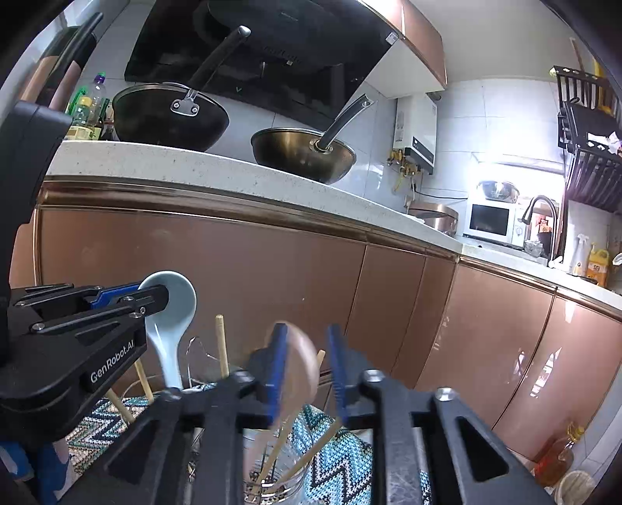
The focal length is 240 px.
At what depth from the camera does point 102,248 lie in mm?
213

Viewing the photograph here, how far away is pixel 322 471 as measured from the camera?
0.213 meters

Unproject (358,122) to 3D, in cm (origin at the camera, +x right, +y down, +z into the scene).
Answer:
(27.6, -79.7, 108.5)

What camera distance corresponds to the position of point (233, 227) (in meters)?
0.311

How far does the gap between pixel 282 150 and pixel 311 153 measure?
8.1 cm

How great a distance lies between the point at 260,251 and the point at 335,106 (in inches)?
33.64

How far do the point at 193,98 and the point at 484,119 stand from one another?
175.3 centimetres

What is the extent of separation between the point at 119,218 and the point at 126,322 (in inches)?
8.56

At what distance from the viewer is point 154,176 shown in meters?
0.227

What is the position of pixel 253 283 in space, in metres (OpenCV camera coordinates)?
(-0.081, 0.020, 0.352)

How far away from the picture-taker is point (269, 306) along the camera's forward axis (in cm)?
37.9

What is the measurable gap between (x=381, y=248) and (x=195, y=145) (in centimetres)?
48.9

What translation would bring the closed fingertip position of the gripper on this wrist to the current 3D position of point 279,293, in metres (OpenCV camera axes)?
(-0.045, 0.000, 0.254)

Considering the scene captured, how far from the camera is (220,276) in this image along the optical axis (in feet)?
1.045

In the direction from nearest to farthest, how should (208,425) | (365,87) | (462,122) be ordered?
(208,425) < (365,87) < (462,122)

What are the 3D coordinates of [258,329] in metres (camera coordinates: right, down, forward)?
(-0.079, 0.096, 0.377)

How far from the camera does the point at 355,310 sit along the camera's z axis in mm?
508

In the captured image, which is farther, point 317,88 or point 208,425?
point 317,88

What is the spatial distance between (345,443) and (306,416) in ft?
0.240

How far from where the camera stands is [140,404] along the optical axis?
231mm

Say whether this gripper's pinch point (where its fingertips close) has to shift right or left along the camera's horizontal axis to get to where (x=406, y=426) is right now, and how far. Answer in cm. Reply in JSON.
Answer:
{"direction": "right", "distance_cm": 2.7}

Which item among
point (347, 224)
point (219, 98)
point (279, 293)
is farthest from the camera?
point (219, 98)

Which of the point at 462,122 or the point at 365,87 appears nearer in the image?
the point at 365,87

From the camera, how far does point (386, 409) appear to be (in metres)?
0.061

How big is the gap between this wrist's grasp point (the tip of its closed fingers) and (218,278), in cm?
22.7

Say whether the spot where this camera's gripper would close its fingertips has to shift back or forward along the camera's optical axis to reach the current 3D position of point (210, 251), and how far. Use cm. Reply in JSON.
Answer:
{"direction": "forward", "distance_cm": 17.2}
